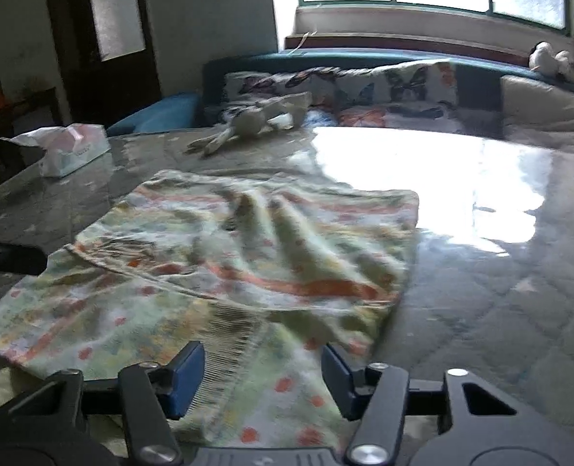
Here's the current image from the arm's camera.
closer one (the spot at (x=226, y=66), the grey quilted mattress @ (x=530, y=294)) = grey quilted mattress @ (x=530, y=294)
